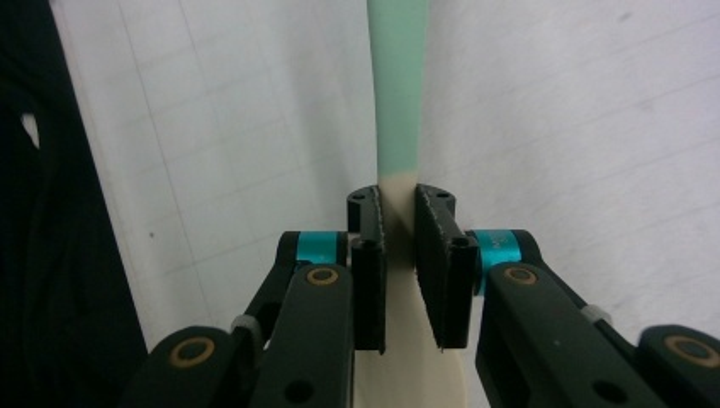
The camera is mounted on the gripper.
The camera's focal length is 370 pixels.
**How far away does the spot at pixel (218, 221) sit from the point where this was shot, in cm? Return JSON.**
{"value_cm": 13.5}

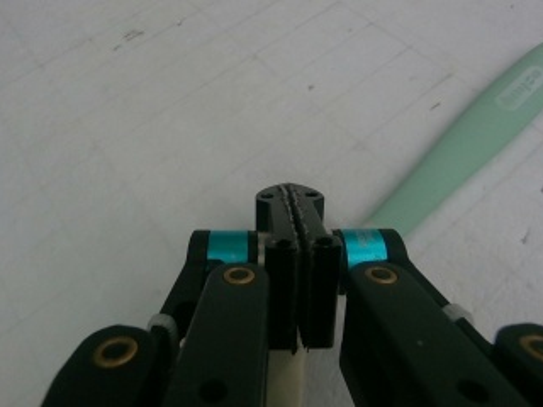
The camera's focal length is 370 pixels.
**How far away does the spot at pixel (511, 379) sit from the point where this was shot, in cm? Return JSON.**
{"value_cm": 5.4}

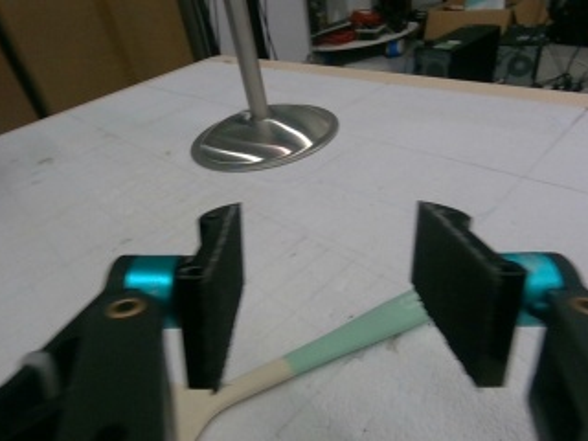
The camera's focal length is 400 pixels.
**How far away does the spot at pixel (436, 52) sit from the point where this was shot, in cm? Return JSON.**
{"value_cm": 156.1}

